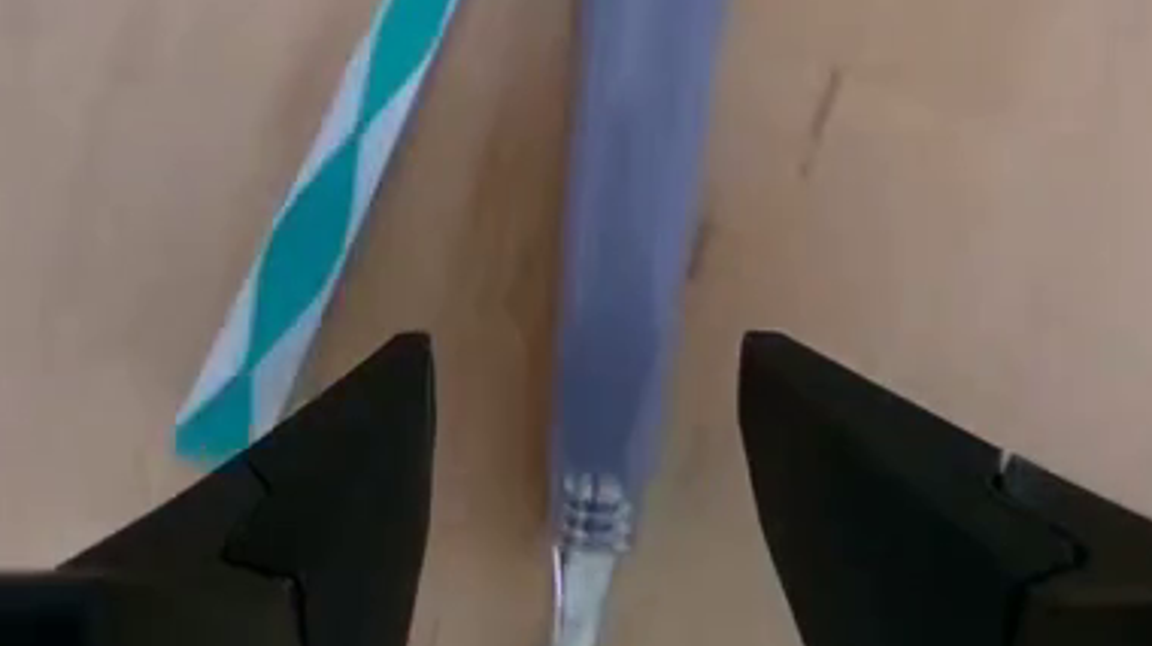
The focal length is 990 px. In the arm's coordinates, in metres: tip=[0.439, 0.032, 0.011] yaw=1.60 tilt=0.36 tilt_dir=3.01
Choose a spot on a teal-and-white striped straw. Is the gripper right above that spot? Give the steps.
Teal-and-white striped straw: pixel (380, 74)
Spot straight below the gripper: (596, 354)
Gap right in the picture: about -0.026 m
Gap up in the picture: about 0.034 m
Picture right, in the arm's axes = (cos(yaw), sin(yaw)) = (cos(1.60), sin(1.60)) = (-0.029, 1.000)
Picture up, in the arm's axes = (-sin(yaw), cos(yaw)) = (-1.000, -0.029)
Move = gap right * picture right + gap up * picture up = -0.026 * (-0.029, 1.000) + 0.034 * (-1.000, -0.029) = (-0.033, -0.027) m
Goal = tip + move = (0.439, 0.032) + (-0.033, -0.027) = (0.406, 0.005) m
Distance to move = sqrt((-0.033)^2 + (-0.027)^2) = 0.043 m
Lined up (within 0.02 m)? 0.043 >= 0.02, so no
